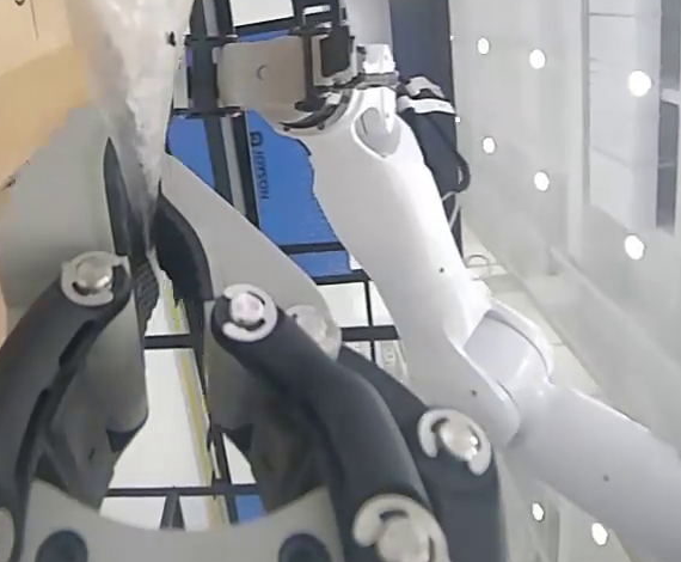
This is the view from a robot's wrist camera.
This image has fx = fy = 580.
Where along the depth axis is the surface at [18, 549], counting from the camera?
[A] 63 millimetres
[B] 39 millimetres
[A]
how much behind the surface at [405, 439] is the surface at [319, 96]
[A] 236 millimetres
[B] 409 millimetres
[A]
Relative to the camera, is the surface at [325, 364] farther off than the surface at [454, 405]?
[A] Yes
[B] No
[B]
